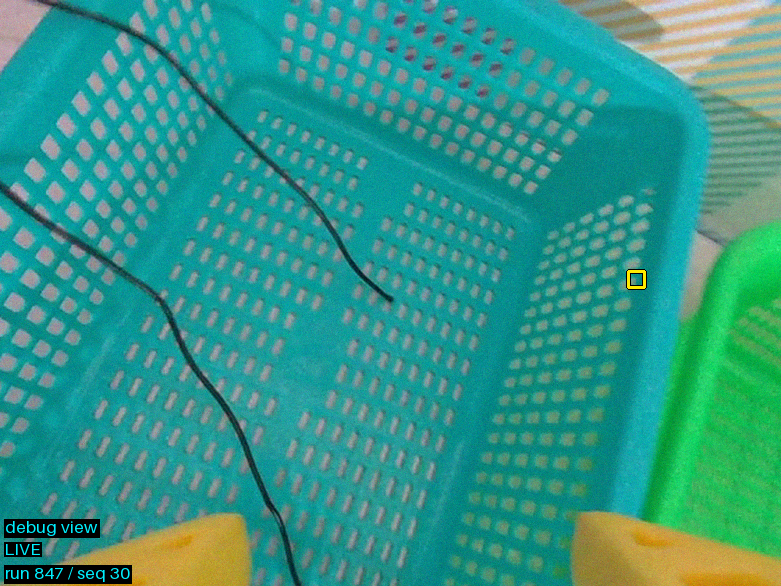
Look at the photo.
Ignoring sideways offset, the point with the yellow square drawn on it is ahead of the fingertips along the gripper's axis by 6.2 inches.
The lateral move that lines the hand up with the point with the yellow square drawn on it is 4.0 inches right.
